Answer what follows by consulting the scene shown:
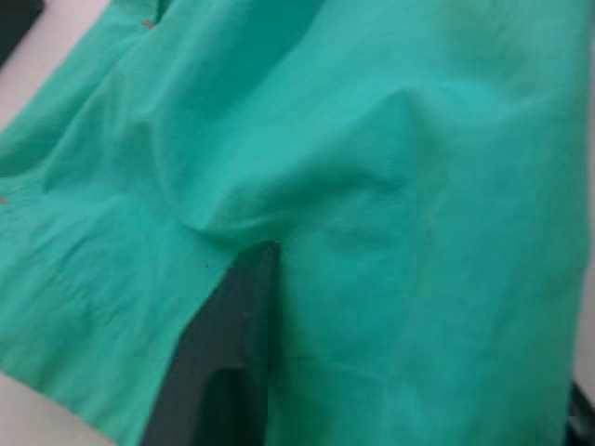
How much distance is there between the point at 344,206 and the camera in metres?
0.083

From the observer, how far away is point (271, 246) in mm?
87

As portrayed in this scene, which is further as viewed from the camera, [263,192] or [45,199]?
[45,199]

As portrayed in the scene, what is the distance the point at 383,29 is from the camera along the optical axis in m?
0.088

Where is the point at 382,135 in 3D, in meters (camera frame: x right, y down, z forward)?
(0.018, -0.018, 0.077)

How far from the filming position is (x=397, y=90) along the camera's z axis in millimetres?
77

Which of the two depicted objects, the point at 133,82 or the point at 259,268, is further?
the point at 133,82

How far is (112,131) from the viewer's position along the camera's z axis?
131 mm

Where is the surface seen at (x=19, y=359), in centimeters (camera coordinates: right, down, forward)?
(-8.2, 4.0, 10.7)

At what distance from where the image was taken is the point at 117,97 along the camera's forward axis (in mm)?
131

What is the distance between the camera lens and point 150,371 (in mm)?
96

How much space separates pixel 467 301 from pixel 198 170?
3.11 inches

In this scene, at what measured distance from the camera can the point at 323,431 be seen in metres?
0.078

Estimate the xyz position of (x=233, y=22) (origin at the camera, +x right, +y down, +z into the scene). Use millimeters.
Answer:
(-18, -59, 107)

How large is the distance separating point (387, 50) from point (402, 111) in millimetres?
20

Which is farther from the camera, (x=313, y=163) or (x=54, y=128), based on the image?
(x=54, y=128)

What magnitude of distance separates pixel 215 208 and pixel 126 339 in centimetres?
4.5

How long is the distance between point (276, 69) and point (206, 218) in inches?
1.99

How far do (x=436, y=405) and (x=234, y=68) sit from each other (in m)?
0.101

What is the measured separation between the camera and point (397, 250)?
0.077 metres

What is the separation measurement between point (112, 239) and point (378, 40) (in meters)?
0.097
